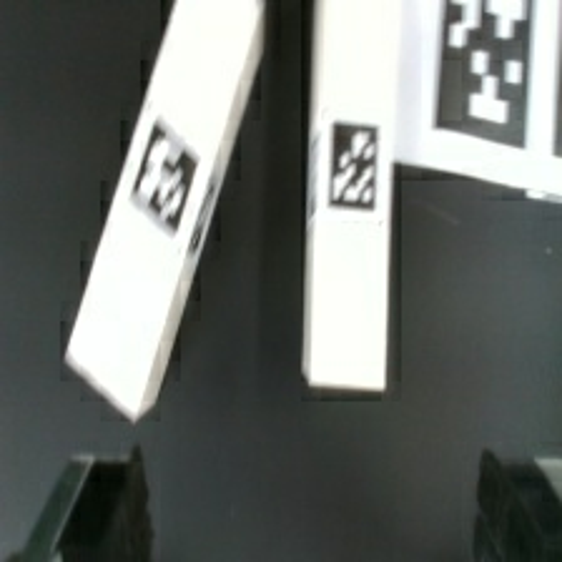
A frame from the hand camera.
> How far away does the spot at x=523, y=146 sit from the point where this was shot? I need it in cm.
~19.7 cm.
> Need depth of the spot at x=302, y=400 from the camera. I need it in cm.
~18.8 cm.
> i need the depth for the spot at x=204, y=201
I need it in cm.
~16.6 cm.
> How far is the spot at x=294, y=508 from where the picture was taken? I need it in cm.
~18.6 cm.
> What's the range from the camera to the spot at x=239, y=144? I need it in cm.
~19.0 cm.
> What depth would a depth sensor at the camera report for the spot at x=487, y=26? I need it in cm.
~19.7 cm.
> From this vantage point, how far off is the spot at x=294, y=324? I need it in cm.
~18.9 cm.
